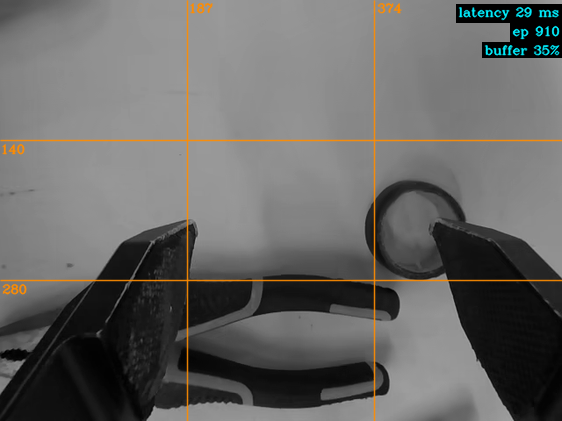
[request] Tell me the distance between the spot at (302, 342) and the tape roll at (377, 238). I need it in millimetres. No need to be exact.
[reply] 57
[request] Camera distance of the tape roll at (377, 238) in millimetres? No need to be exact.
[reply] 148
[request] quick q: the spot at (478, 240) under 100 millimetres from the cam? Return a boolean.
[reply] True
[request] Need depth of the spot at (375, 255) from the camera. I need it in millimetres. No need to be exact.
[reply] 155
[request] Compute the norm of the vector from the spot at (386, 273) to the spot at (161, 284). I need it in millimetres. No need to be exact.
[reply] 115
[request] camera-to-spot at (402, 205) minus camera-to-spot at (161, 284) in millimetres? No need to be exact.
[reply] 82
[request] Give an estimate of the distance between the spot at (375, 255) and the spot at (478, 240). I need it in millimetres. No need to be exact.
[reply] 77
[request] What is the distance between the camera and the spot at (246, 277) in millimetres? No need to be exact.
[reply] 148
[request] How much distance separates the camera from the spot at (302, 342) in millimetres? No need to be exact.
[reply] 155
